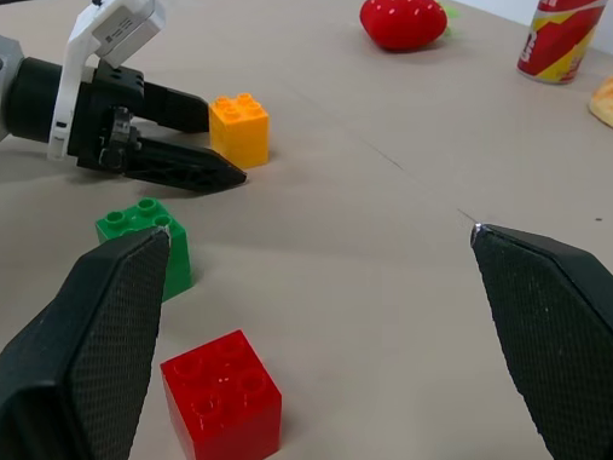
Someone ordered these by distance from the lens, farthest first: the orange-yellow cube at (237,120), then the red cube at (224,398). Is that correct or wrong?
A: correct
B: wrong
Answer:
A: correct
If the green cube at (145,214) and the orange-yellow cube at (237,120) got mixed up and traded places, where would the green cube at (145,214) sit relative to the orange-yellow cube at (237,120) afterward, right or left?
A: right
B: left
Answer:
A: right
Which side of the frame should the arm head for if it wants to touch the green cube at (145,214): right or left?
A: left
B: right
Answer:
A: left
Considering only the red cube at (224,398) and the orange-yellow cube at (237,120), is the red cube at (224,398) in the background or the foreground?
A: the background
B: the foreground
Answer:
B: the foreground
